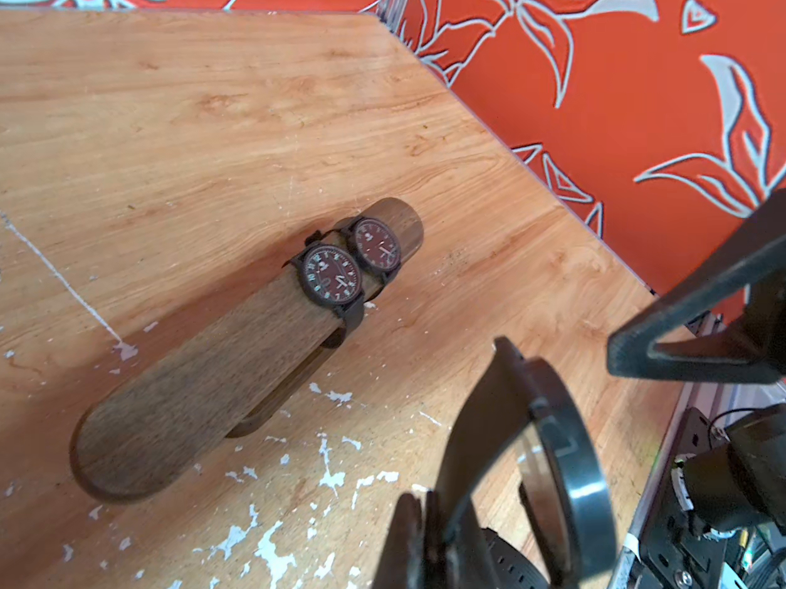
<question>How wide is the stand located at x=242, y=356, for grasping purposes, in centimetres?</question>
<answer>5.0 centimetres</answer>
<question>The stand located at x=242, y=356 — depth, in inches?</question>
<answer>8.9 inches</answer>
